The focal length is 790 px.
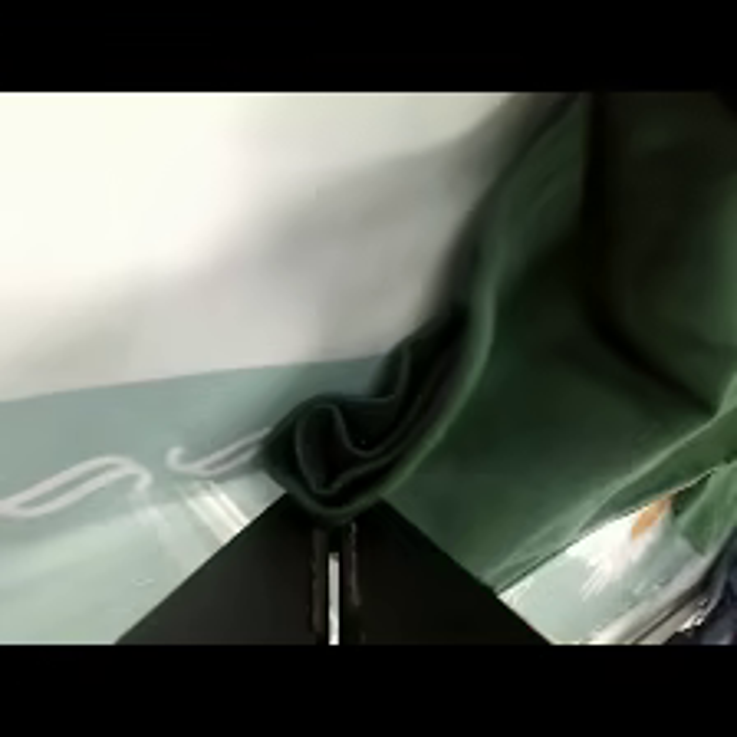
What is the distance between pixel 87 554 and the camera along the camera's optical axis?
15.1 cm

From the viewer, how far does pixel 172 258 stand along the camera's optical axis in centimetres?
12.7

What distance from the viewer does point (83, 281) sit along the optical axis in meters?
0.12

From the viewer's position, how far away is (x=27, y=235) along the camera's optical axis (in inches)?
4.26

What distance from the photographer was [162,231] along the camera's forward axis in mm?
123

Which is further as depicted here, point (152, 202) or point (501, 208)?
point (501, 208)

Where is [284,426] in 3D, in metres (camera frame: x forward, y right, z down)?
(0.170, -0.013, 0.010)

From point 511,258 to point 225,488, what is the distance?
0.08 meters

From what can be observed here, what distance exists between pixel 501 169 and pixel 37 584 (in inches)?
4.99

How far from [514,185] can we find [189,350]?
0.266ft

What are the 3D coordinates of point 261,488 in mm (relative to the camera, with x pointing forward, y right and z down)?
(177, -18, 24)

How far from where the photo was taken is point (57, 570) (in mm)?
147

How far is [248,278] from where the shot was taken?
0.460 ft

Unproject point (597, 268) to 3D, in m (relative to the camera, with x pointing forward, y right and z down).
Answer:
(0.192, 0.062, -0.028)

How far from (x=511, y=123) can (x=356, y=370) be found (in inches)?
2.44

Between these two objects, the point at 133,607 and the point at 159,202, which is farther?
the point at 133,607

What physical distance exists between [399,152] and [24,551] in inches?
3.91

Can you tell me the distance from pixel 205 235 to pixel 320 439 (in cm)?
6.1

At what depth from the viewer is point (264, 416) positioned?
0.17 meters

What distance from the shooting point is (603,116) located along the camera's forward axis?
0.17 meters
